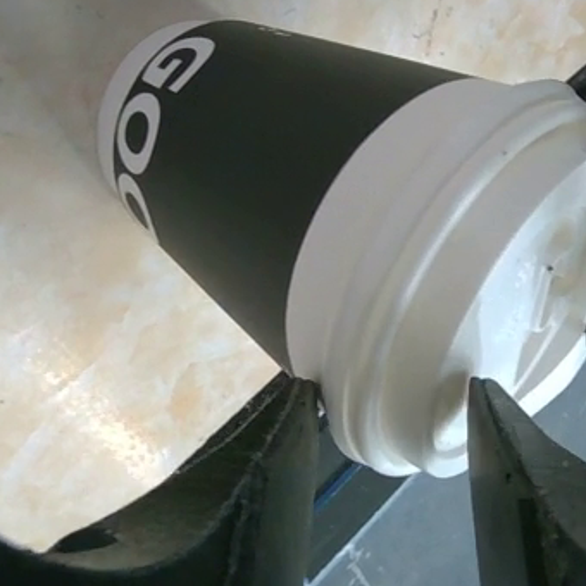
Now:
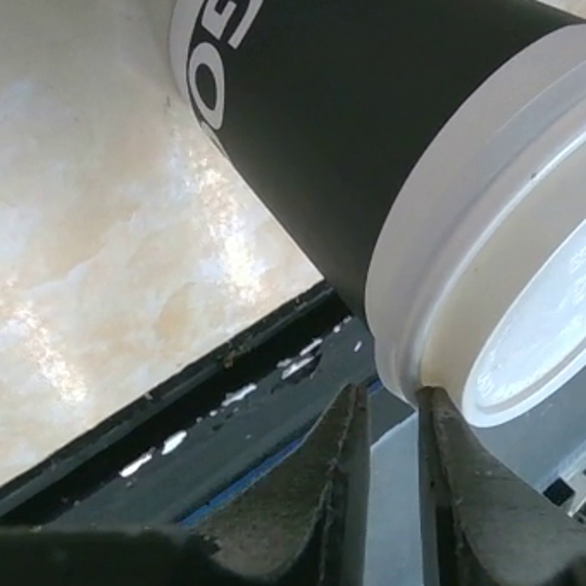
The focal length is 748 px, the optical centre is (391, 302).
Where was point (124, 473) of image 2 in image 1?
hidden
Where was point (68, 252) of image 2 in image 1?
[72, 361]
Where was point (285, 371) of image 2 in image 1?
hidden
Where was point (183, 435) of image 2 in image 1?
hidden
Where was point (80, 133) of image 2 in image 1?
[59, 257]
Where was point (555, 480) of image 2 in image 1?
out of view
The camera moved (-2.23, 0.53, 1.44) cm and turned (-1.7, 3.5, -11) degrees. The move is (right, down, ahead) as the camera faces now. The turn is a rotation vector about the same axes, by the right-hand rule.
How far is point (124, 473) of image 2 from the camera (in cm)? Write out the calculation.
Match in image 1: hidden, so can't triangulate
Depth ≈ 29.2 cm
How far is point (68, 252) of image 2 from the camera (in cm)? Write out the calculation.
Match in image 1: (72, 361)
Lens distortion: small
Corrected for the turn = (72, 361) rotated by (1.7, -3.5, 11) degrees = (14, 272)
Disparity in x = 14 − 68 = -54 px
Pixels from centre = 14 − 391 = -377 px
Depth = (focal length × move right − pixels from centre × move ahead) ÷ disparity = (748 × (-2.23) − (-377) × 1.44) ÷ (-54) = (-1668.04 − (-542.88)) ÷ (-54) = -1125.16 ÷ (-54) = 20.8 cm
